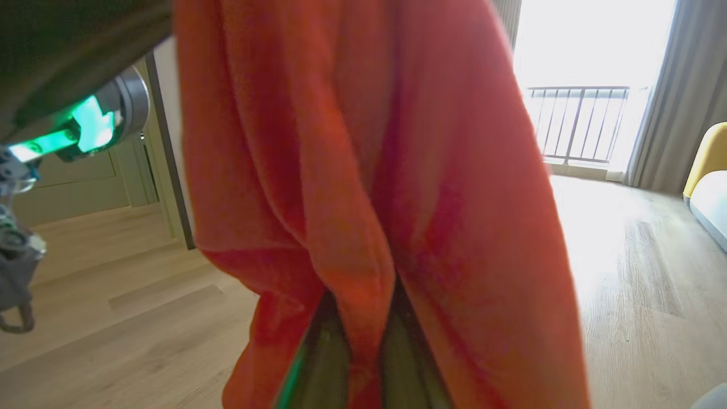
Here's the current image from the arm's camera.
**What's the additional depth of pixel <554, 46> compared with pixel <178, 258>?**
5.3 ft

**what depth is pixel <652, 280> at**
3.6 ft

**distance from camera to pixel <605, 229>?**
5.3 ft

